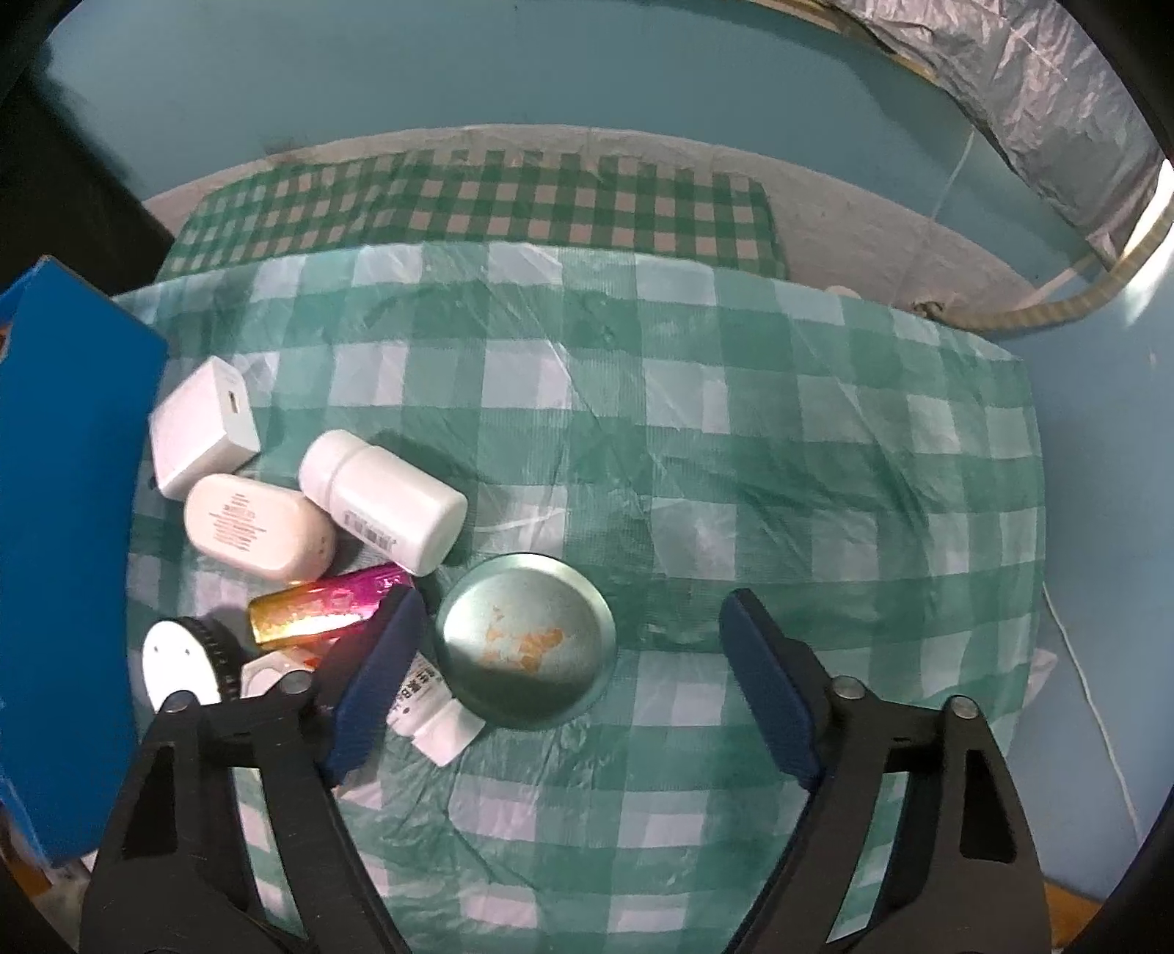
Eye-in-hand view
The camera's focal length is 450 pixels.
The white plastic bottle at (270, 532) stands 3cm high.
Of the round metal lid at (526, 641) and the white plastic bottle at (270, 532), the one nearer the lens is the round metal lid.
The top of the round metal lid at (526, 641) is 6cm above the table.
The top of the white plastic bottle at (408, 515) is 3cm above the table.
